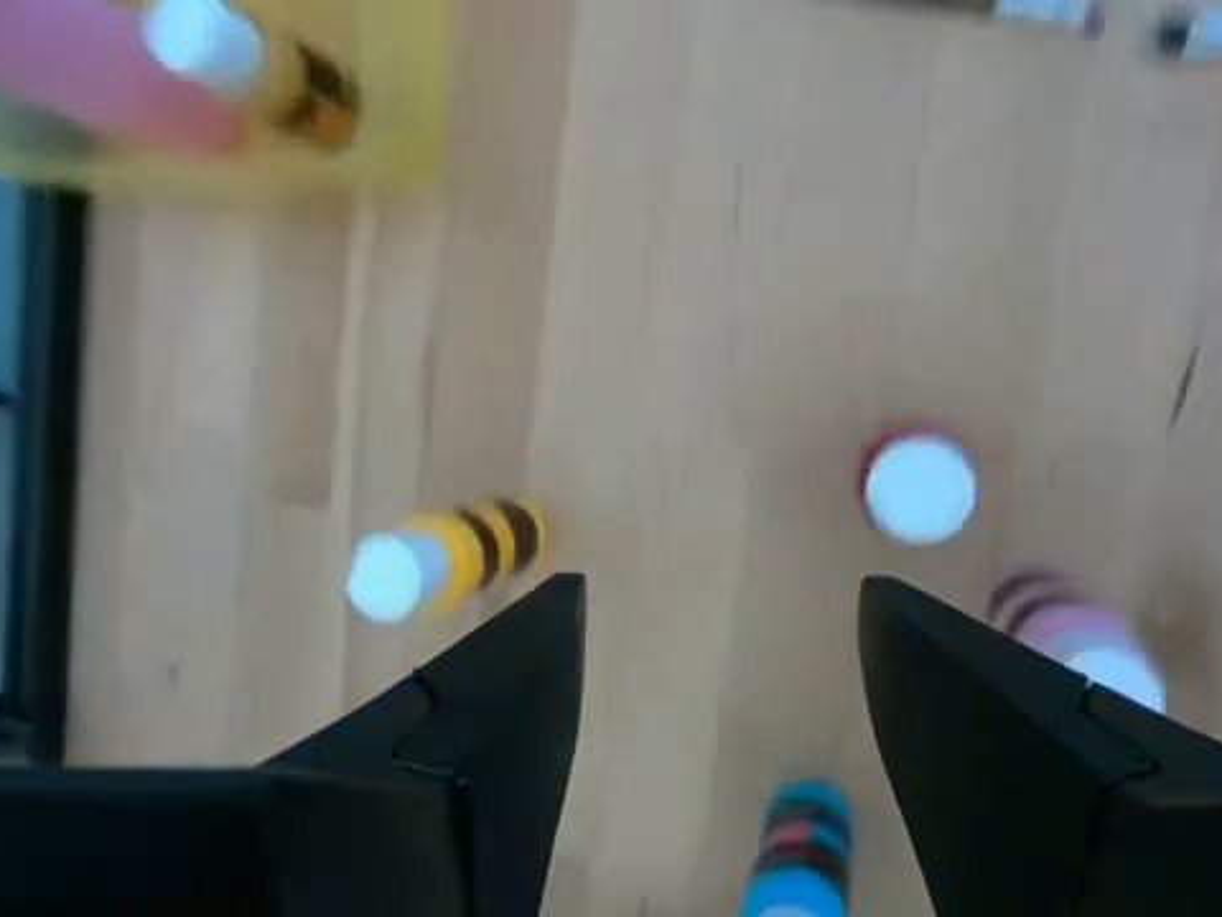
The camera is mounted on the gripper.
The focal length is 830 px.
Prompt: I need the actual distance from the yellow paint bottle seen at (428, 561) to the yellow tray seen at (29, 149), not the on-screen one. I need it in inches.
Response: 10.0 inches

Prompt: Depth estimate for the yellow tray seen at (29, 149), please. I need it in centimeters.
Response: 33.2 centimeters

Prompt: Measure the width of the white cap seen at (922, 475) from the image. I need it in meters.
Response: 0.028 meters

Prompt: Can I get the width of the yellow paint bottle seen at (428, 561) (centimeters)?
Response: 3.2 centimeters

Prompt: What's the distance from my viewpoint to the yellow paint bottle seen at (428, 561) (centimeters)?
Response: 26.1 centimeters

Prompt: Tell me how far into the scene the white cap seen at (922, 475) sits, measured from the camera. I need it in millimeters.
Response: 213 millimeters

